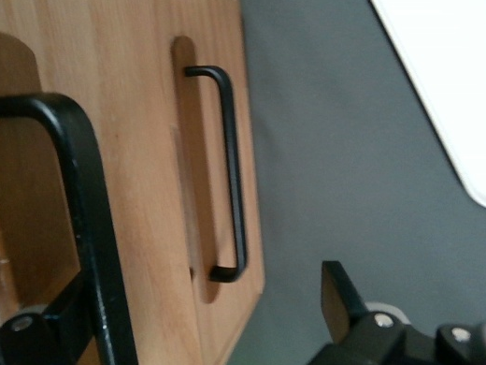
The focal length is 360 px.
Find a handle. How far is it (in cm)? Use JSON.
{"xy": [58, 113], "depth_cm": 11.5}
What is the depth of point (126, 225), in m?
0.19
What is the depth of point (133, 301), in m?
0.19
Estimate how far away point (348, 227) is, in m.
0.38
